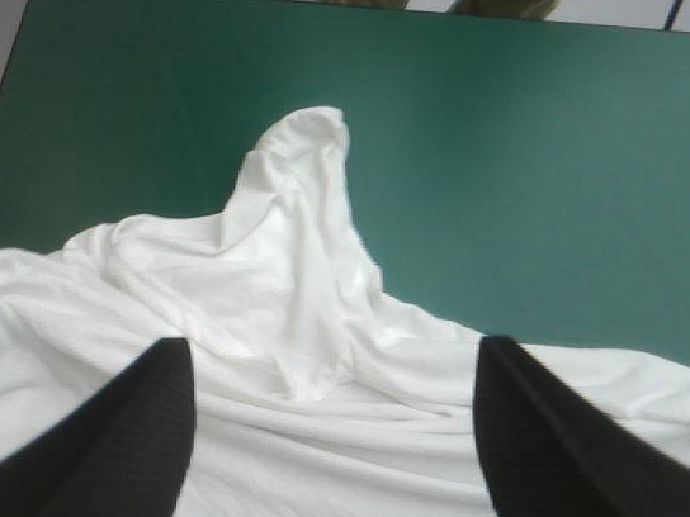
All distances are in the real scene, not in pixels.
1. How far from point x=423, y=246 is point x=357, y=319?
80 mm.
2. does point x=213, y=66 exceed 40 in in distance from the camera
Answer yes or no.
No.
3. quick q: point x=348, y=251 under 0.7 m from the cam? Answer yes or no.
Yes.
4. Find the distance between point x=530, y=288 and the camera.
474 mm.
